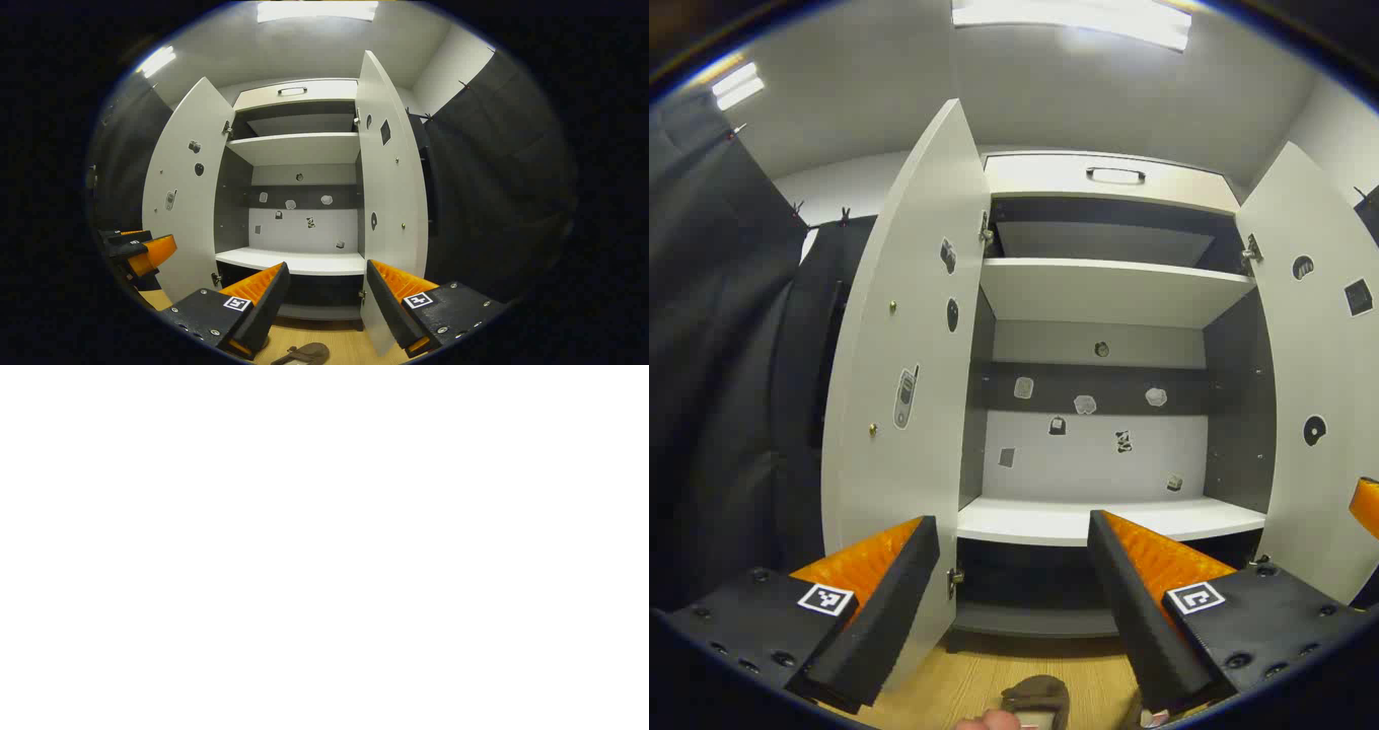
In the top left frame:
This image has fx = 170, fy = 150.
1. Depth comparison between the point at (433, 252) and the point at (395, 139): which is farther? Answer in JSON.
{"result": "point at (433, 252)"}
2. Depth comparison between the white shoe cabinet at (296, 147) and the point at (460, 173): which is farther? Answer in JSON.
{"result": "point at (460, 173)"}
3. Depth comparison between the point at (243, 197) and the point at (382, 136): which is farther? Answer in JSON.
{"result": "point at (243, 197)"}
